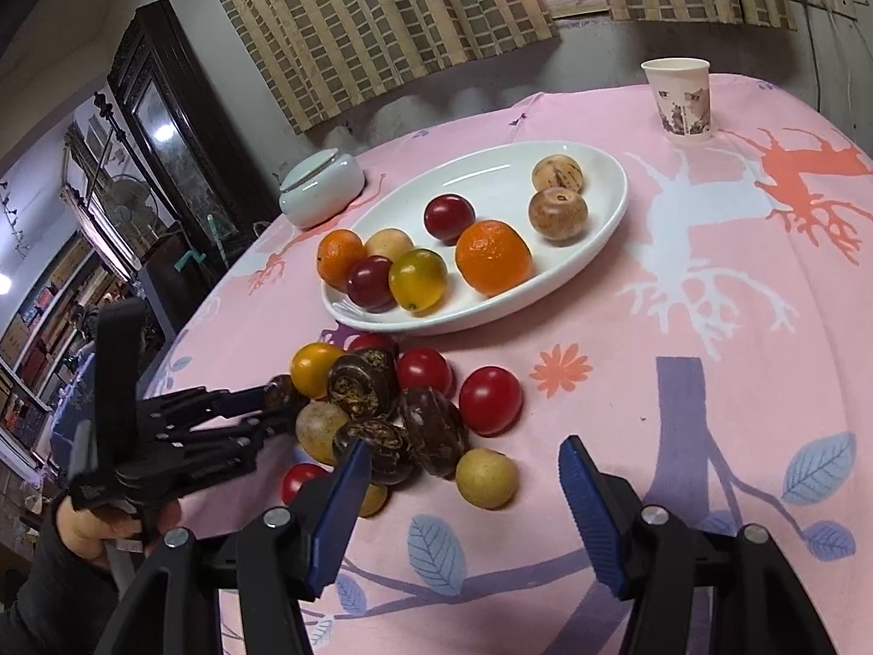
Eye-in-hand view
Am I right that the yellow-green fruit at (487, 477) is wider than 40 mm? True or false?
False

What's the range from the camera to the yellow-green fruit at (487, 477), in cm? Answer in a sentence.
The distance from the camera to the yellow-green fruit at (487, 477) is 14.4 cm.

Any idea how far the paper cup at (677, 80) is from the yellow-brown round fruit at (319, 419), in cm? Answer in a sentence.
From the paper cup at (677, 80) to the yellow-brown round fruit at (319, 419) it is 39.7 cm.

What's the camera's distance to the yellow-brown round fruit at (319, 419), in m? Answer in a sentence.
The yellow-brown round fruit at (319, 419) lies at roughly 0.184 m from the camera.

